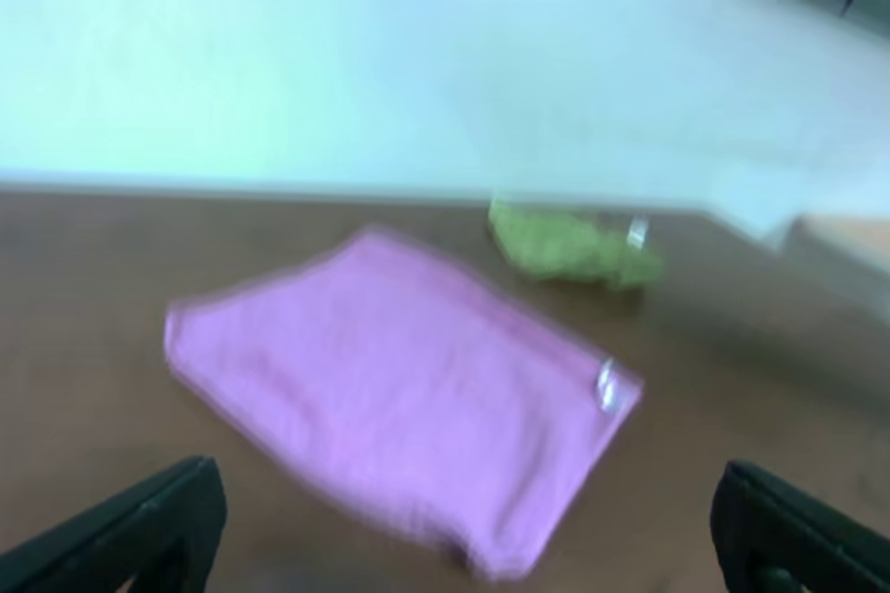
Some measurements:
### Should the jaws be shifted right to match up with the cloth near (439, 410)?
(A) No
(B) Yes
(A) No

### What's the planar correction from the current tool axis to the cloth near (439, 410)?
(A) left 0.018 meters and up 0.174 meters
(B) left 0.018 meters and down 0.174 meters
(B) left 0.018 meters and down 0.174 meters

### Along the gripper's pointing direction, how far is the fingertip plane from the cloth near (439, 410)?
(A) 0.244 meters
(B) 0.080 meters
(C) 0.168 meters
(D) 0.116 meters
(A) 0.244 meters

